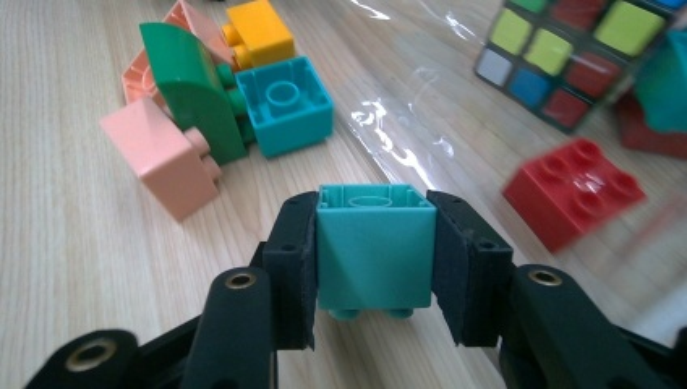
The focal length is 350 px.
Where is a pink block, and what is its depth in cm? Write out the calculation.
Pixel: (164, 158)
Endpoints: (131, 103), (205, 204)
Size in the image = sqrt((205 - 131)^2 + (204 - 103)^2) = 125 px
Physical size: about 4.3 cm
Depth = focal length * physical size / size in the image = 350 * 4.3 / 125 = 12.0 cm
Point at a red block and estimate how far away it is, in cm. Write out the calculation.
Pixel: (576, 193)
Endpoints: (548, 153), (595, 227)
Size in the image = sqrt((595 - 548)^2 + (227 - 153)^2) = 88 px
Physical size: about 2.9 cm
Depth = focal length * physical size / size in the image = 350 * 2.9 / 88 = 11.5 cm
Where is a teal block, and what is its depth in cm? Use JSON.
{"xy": [373, 243], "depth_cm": 8.3}
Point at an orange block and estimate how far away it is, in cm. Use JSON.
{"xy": [261, 29], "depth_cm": 14.4}
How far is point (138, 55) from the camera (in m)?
0.158
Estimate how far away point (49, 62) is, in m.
0.178
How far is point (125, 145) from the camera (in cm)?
11.3
